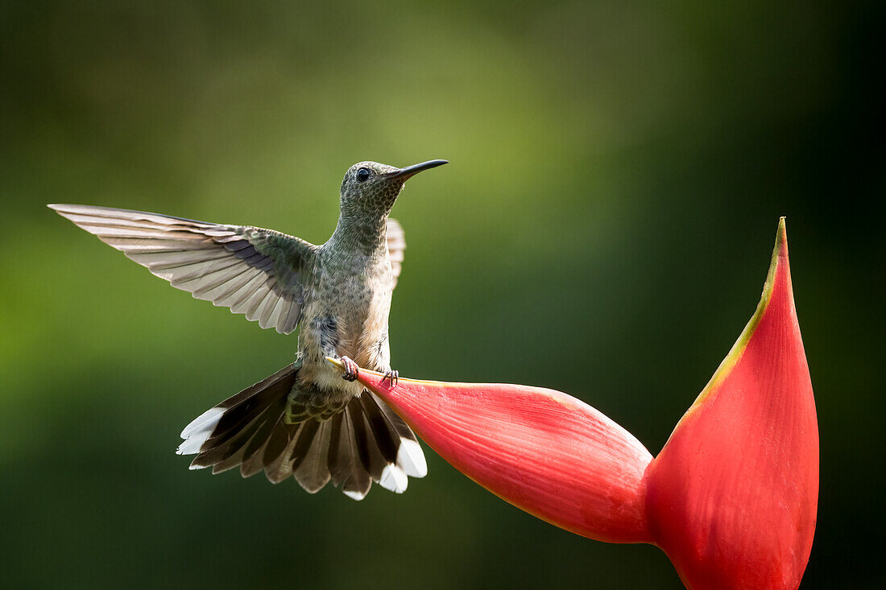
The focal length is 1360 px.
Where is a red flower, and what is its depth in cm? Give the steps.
Pixel: (665, 495)
Opposite edges: (361, 378), (817, 467)
Apparent size = sqrt((817 - 361)**2 + (467 - 378)**2) = 465 px
Actual size ~ 13.8 cm
Depth = focal length * actual size / apparent size = 1360 * 13.8 / 465 = 40.4 cm
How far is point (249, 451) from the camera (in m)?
0.595
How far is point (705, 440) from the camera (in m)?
0.403
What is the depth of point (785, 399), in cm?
40.1
